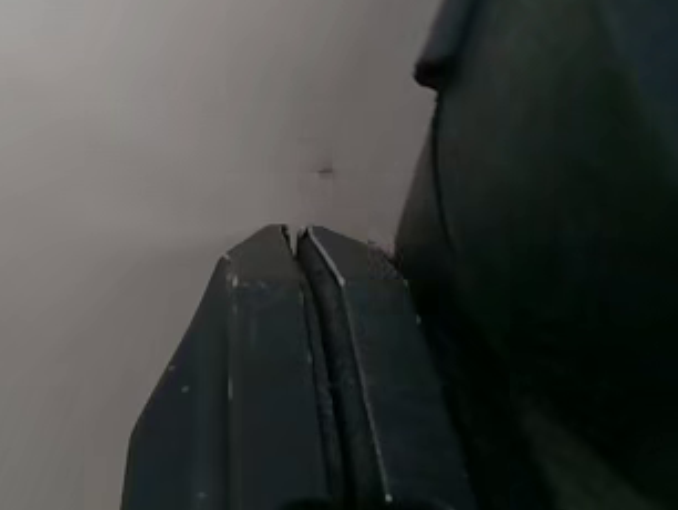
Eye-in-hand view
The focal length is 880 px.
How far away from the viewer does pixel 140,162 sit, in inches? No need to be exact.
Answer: 4in.
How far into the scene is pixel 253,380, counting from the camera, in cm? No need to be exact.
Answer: 7cm.
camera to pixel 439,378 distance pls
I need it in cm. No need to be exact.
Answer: 7cm.
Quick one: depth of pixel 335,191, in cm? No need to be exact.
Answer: 11cm.
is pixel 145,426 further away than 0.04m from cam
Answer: Yes.
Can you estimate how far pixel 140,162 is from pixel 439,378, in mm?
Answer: 52mm.
